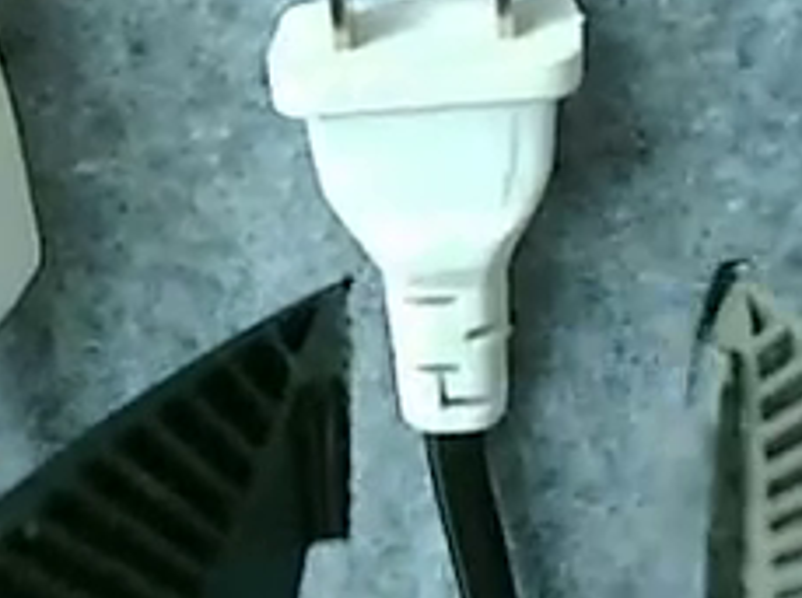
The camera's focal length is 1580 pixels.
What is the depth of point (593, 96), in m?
0.13
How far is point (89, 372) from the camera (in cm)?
14.5
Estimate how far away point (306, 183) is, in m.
0.14
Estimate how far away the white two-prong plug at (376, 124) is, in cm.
12.2
